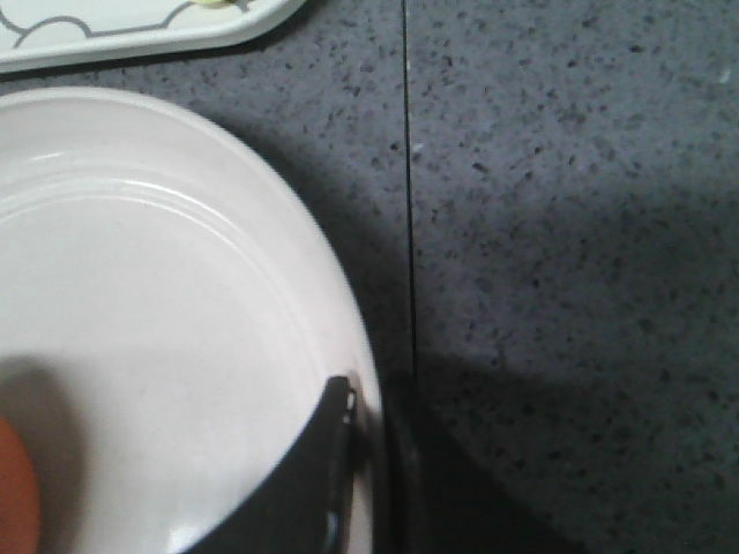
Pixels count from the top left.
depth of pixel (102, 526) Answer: ~138 mm
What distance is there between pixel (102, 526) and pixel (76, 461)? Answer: ~18 mm
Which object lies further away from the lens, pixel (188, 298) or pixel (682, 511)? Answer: Pixel (188, 298)
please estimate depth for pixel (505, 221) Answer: ~143 mm
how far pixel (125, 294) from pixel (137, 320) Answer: ~8 mm
